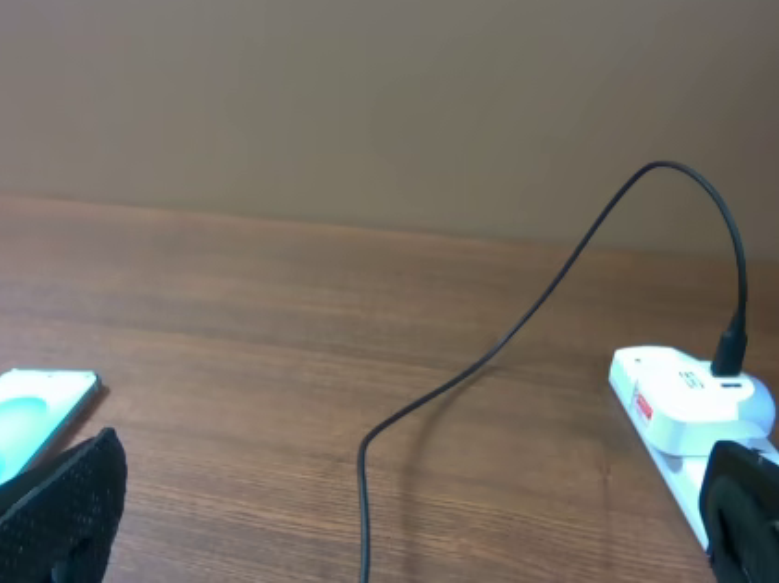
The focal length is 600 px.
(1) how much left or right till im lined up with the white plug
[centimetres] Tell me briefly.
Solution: Something like 14.2 cm to the right.
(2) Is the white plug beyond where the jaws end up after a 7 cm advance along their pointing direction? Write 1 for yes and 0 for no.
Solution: 1
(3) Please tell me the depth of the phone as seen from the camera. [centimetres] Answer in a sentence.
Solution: I'd estimate 34.8 cm.
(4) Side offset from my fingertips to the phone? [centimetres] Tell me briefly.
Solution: For the phone: 23.8 cm to the left.
